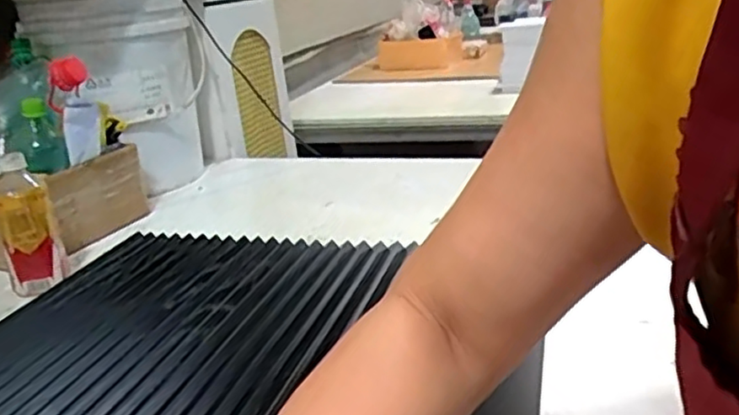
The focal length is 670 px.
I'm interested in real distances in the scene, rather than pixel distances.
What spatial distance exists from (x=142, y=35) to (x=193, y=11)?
14.9 centimetres

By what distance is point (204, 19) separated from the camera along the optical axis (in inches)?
52.06

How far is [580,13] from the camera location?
10.55 inches

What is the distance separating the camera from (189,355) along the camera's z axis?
0.571 m

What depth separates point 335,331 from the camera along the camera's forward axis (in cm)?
59.4

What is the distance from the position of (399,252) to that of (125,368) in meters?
0.307

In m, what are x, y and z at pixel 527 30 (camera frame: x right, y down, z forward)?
(0.522, -0.584, 2.186)

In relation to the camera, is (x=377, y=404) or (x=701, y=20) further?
(x=377, y=404)

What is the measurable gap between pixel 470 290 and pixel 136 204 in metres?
0.914

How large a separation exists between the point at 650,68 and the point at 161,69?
1094 millimetres

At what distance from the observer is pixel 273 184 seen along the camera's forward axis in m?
1.285

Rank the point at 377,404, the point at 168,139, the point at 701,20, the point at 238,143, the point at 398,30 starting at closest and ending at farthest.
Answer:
the point at 701,20, the point at 377,404, the point at 168,139, the point at 238,143, the point at 398,30

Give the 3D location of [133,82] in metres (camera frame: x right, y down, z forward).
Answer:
(-0.421, -0.223, 1.174)

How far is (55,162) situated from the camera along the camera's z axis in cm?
99.4

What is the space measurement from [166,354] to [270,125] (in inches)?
44.12

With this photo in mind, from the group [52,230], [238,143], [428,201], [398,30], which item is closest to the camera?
[52,230]

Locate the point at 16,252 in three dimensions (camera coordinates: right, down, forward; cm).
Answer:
(-44.8, 5.6, 84.0)

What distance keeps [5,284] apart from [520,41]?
174.8 centimetres

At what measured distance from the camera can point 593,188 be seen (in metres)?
0.279

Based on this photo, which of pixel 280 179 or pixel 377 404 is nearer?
pixel 377 404

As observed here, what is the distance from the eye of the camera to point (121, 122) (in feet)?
3.711

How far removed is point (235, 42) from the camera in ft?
4.799

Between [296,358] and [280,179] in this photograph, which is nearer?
[296,358]
